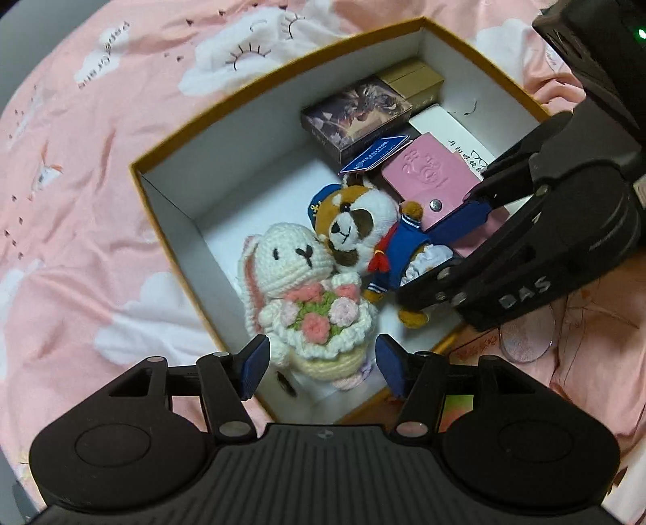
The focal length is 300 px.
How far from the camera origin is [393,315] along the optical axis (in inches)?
9.34

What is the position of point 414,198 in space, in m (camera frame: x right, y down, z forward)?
(0.069, -0.054, 0.218)

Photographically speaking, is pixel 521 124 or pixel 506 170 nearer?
pixel 506 170

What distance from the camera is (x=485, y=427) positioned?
0.055 m

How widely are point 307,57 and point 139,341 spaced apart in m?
0.289

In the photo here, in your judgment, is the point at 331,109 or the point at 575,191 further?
the point at 331,109

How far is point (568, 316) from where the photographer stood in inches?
9.17

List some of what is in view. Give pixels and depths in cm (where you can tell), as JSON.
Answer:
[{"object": "box", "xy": [170, 210]}, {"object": "crochet bunny", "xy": [291, 275], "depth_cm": 19.6}]

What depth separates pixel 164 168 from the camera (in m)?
0.197

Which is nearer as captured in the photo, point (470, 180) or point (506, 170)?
point (506, 170)

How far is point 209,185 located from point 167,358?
0.537 ft

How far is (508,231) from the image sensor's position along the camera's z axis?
108mm

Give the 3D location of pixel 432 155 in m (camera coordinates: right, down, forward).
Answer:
(0.091, -0.096, 0.230)

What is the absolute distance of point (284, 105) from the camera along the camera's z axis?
0.740 ft

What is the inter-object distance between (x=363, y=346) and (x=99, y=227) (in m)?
0.308

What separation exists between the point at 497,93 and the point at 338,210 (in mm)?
191

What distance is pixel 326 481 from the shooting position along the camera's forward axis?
0.046 metres

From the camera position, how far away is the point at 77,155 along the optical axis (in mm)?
302
